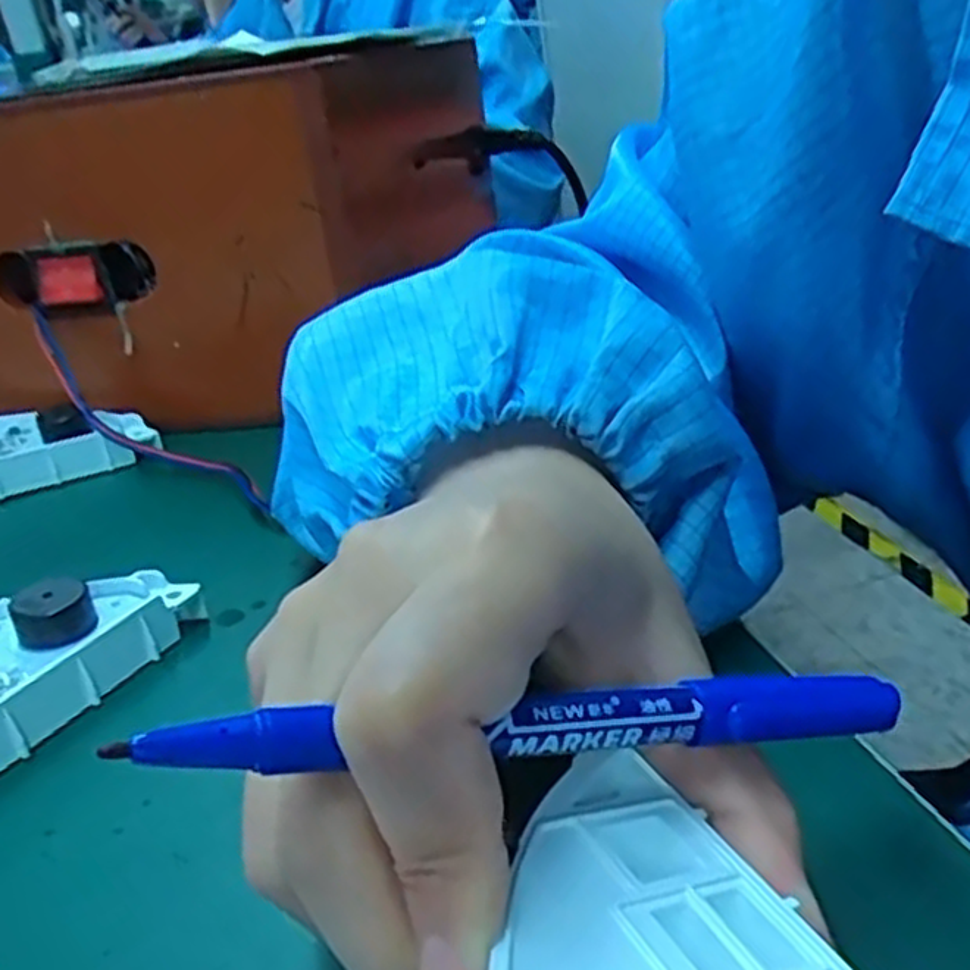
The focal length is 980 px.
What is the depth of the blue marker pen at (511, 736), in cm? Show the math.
Edges: (97, 752), (899, 696)
True span parallel to the image plane: about 12.5 cm
Span in the image = sqrt((899 - 97)^2 + (752 - 696)^2) = 804 px
Distance from the camera = focal length * true span / span in the image = 980 * 12.5 / 804 = 15.2 cm
